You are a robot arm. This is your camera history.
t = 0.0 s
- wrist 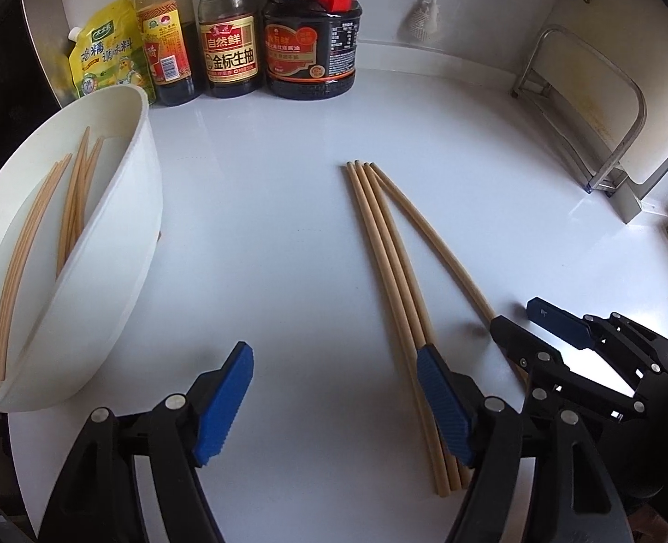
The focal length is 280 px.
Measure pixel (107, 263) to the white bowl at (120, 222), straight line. 2.1 cm.
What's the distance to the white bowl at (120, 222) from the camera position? 10.8 cm.
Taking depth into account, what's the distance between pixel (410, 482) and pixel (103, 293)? 18.9 cm.
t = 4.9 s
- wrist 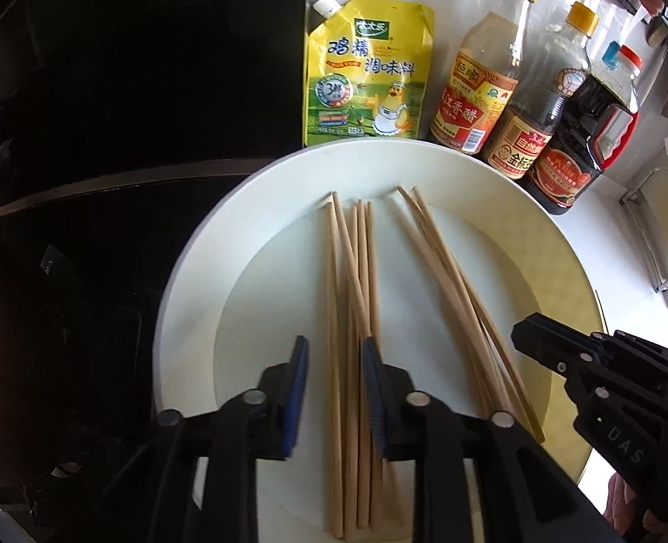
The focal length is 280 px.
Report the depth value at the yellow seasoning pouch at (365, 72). 23.1 cm.
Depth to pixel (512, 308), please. 19.8 cm.
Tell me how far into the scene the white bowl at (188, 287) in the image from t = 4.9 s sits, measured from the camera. 13.6 cm.
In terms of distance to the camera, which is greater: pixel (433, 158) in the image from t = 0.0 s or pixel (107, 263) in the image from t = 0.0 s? Pixel (433, 158) in the image from t = 0.0 s.
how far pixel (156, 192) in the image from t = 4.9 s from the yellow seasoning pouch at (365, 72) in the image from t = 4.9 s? 24.8 cm.
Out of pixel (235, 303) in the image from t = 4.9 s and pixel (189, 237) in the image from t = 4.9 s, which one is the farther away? Pixel (189, 237) in the image from t = 4.9 s.
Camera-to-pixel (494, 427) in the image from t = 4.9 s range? 6.0 cm.
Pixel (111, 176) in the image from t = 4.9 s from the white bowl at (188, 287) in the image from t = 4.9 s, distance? 25.1 cm.
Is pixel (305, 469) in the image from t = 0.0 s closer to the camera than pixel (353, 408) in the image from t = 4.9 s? Yes.
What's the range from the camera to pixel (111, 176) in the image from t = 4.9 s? 24.6 cm.
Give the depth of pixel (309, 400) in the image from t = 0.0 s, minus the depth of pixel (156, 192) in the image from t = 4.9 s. -10.8 cm.
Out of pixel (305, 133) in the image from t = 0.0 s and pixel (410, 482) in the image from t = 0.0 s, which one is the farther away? Pixel (305, 133) in the image from t = 0.0 s.
